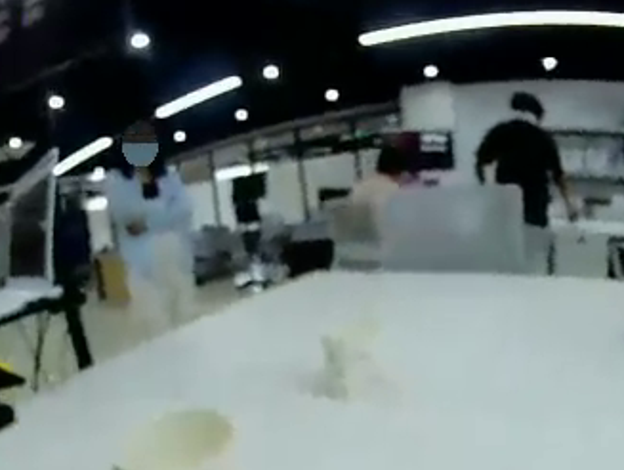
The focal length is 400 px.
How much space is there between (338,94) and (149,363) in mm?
5540

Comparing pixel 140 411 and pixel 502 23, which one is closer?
pixel 140 411

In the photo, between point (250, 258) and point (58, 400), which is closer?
point (58, 400)

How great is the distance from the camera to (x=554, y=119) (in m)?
4.240

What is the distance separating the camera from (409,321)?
712mm

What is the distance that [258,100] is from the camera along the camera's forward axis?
5634mm

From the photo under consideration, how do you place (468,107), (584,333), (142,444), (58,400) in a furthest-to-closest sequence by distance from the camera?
(468,107), (584,333), (58,400), (142,444)

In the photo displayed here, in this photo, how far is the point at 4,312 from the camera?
0.502 m

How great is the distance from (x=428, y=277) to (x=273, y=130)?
4984 millimetres

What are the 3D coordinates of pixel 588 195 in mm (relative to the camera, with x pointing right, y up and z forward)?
(3287, 654, 4034)

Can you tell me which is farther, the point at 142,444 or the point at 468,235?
the point at 468,235

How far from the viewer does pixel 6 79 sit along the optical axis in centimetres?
55.7

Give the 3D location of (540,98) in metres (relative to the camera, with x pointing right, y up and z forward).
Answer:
(2.827, 1.846, 4.300)

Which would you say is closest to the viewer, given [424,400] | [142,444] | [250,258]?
[142,444]

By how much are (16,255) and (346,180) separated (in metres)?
5.257

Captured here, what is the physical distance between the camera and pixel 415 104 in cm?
520.0

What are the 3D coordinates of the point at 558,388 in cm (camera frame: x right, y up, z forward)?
(29.7, -16.3, 39.1)

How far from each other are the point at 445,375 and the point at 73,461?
455 mm

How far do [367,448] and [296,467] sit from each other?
6.9 centimetres

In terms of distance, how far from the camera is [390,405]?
409mm

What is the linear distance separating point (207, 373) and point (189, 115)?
5.630m

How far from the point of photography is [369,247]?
2417mm

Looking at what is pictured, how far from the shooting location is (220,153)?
5694 millimetres
